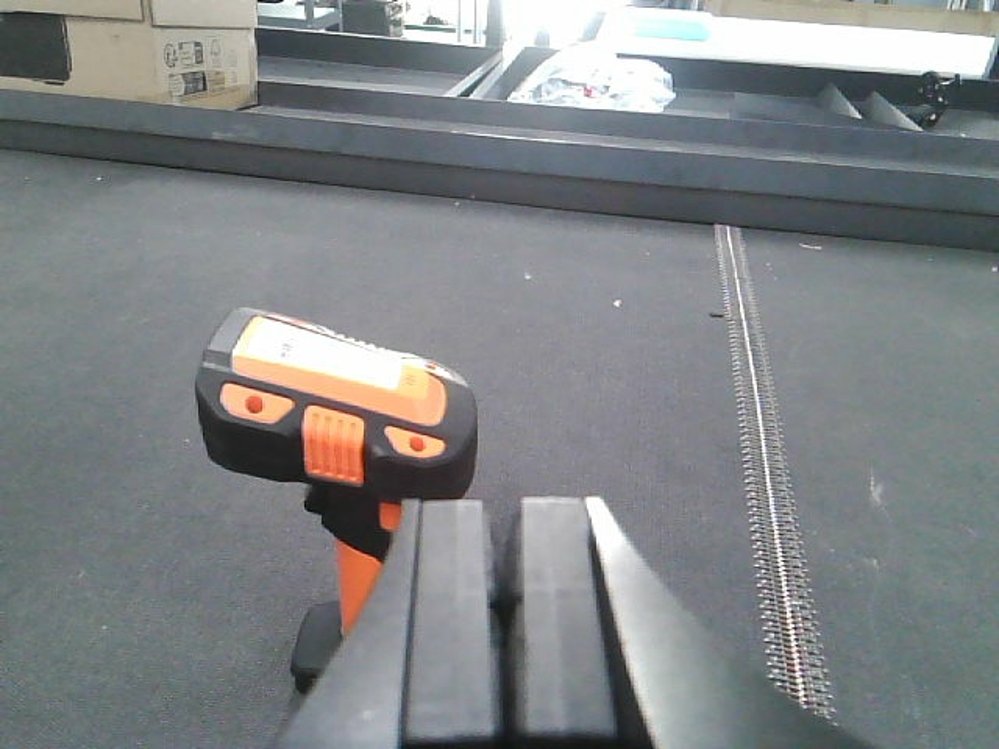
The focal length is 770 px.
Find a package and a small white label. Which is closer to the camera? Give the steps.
Package: pixel (136, 50), depth ≈ 92.7 cm
Small white label: pixel (278, 342), depth ≈ 28.7 cm
Compare the depths: 28.7 < 92.7
Closer: small white label
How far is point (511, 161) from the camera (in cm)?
87.6
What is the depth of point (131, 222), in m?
0.824
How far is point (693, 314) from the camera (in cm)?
68.9
